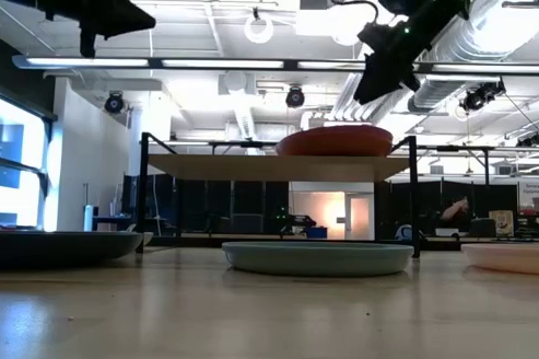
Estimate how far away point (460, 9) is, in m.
0.552
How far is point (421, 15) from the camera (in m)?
0.578
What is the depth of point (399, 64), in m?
0.644
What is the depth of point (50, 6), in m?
0.483
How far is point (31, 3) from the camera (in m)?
0.476
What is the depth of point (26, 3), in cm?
47.6
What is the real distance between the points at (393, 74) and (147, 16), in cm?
42.8
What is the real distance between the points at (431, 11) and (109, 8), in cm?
49.2
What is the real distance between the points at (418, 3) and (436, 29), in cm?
6.5
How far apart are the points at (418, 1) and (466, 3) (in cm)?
8.0
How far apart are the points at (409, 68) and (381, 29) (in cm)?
8.4
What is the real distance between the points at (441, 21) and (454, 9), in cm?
2.5
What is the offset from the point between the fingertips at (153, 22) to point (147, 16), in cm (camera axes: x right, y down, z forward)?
-0.6, -0.2, -1.3
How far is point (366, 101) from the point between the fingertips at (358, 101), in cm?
1.6
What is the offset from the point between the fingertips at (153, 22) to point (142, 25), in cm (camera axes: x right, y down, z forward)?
-1.3, 1.1, -1.2
